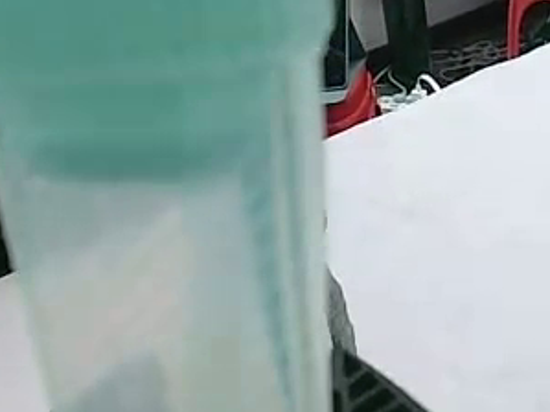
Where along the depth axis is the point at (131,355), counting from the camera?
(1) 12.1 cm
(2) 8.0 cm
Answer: 1
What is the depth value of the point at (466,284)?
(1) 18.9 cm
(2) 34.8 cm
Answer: 2
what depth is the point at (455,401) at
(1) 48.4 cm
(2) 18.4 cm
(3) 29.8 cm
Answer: 3
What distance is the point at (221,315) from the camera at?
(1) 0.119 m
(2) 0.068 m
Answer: 1
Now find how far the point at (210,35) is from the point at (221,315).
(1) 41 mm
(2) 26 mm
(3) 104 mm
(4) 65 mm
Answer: 1
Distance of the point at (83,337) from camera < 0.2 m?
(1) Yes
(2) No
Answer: 1
